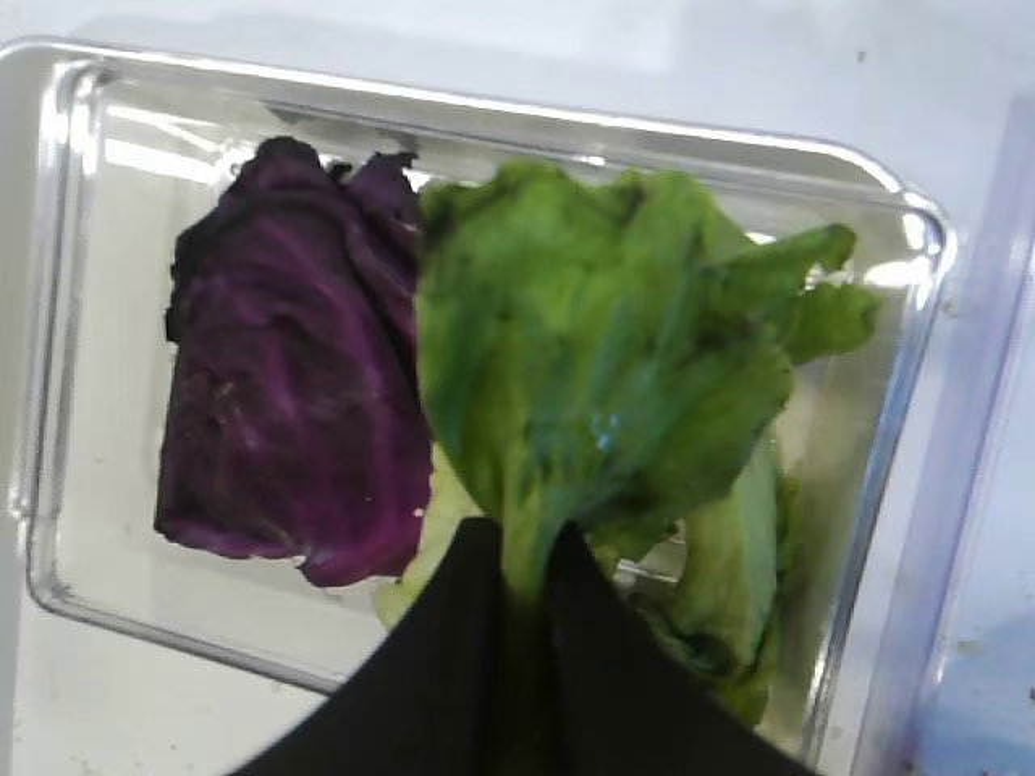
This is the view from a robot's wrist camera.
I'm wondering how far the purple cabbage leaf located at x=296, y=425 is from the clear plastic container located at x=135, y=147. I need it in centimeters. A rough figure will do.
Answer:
around 11 cm
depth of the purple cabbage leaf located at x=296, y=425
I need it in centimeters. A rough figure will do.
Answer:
around 19 cm
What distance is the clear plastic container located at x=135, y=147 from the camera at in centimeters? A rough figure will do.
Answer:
around 23 cm
